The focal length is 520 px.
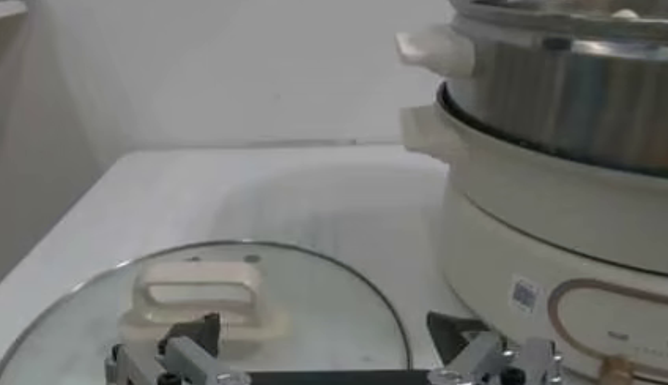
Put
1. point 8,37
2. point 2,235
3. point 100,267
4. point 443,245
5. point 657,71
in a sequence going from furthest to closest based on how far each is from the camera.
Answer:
point 2,235, point 8,37, point 100,267, point 443,245, point 657,71

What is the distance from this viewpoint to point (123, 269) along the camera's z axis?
1.513ft

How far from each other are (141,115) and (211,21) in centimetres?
17.4

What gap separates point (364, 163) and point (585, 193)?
0.41 m

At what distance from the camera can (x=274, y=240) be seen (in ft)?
1.67

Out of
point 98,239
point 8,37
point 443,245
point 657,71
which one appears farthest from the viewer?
point 8,37

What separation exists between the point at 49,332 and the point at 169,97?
0.42 m

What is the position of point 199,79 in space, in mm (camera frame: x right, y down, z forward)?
(-188, -156, 712)

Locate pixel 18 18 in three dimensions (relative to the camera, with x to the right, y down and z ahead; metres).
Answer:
(-0.432, -0.238, 0.678)

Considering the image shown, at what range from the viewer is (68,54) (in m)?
0.70

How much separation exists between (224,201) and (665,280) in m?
0.43

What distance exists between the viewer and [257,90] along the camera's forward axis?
0.72 m

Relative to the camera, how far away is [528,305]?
332 mm

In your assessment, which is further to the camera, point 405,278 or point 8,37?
point 8,37

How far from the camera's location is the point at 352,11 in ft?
2.21

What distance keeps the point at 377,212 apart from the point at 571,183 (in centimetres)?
28.3

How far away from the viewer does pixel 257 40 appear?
2.262ft

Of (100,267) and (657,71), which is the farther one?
(100,267)

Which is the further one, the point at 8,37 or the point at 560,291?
the point at 8,37

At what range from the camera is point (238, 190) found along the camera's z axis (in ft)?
2.01

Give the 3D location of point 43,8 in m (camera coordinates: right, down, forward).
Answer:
(-0.393, -0.247, 0.673)

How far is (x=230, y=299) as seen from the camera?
0.35m

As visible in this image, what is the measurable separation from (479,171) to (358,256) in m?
0.17
